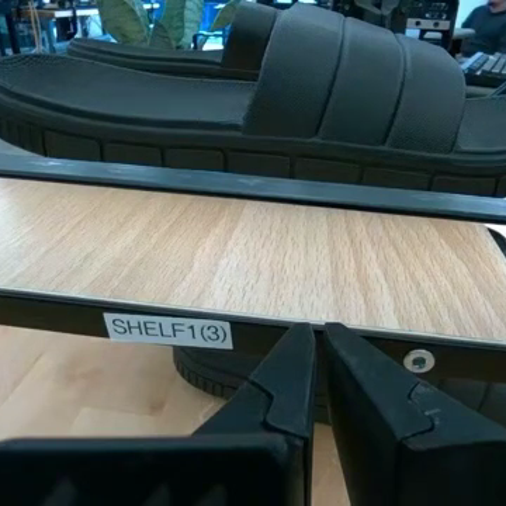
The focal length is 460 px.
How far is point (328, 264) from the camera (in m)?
0.140
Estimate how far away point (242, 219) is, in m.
0.162
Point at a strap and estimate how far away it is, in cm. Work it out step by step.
Location: (368, 90)
Edges: (262, 68), (465, 87)
Apparent size = √((465 − 262)² + (87 − 68)²) = 204 px
Actual size ≈ 8.0 cm
Distance = focal length × actual size ÷ apparent size = 460 × 8.0 ÷ 204 = 18.0 cm
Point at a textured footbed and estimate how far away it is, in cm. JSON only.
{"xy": [80, 110], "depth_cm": 17.4}
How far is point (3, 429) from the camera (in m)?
0.260
